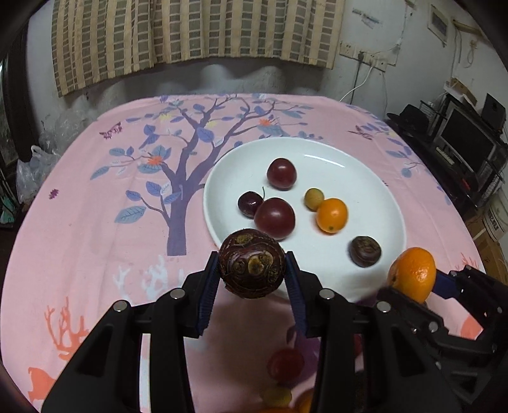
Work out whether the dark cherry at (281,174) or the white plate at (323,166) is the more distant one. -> the white plate
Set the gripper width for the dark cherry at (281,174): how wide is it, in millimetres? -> 38 mm
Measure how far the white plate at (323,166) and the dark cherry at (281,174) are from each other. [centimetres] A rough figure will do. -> 10 cm
